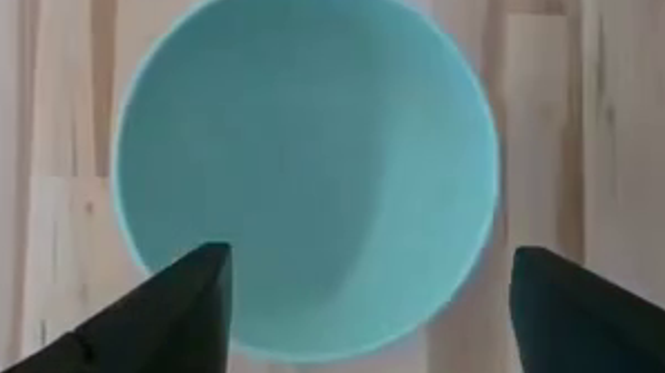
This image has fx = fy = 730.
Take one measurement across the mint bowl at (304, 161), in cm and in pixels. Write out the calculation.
Real size ≈ 15.3 cm
Edge pixels: (163, 37), (456, 292)
Apparent size = sqrt((456 - 163)^2 + (292 - 37)^2) = 388 px
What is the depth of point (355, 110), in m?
0.341
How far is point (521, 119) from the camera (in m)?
0.406
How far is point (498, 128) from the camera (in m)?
0.405
